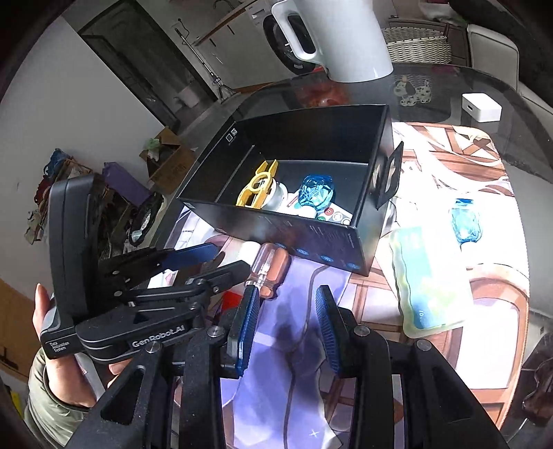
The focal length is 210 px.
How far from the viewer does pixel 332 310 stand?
0.311 feet

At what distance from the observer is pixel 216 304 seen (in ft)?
0.649

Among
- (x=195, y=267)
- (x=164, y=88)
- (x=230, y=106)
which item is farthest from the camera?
(x=164, y=88)

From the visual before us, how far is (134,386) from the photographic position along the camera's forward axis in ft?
0.151

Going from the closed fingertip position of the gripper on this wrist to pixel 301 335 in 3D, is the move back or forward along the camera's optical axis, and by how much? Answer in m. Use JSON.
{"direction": "forward", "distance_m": 0.022}

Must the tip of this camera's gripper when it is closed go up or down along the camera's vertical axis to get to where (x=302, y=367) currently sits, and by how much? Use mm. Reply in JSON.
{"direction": "down", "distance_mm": 59}

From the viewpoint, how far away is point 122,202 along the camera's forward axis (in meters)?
1.219

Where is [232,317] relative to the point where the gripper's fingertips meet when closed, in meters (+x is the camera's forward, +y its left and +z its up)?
(-0.037, 0.026, 0.000)

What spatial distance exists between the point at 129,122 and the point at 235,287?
1.740 metres

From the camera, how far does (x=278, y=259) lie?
0.170 meters

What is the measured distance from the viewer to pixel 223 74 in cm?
173.0

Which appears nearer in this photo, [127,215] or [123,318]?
[123,318]

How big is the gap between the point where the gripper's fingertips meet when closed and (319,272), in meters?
0.049

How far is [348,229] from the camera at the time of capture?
0.096 m

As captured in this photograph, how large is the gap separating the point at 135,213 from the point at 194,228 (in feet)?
4.760

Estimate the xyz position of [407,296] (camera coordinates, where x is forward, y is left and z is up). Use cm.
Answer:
(11.8, -7.8, -3.7)

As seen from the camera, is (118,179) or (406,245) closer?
(406,245)

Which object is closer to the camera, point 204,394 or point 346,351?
point 204,394

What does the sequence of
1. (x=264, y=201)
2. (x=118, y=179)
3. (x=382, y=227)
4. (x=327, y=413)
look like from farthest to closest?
1. (x=118, y=179)
2. (x=264, y=201)
3. (x=382, y=227)
4. (x=327, y=413)

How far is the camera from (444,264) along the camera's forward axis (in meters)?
0.111

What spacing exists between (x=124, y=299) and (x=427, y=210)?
0.240 meters

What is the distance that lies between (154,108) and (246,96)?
4.422ft

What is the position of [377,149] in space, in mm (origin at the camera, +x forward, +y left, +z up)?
(110, -54, 54)

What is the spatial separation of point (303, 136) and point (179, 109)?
332.2cm

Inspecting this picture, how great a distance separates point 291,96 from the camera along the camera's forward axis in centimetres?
37.2

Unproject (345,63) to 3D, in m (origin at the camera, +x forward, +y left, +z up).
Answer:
(0.279, -0.110, 0.327)

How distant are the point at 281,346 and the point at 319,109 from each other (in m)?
0.202
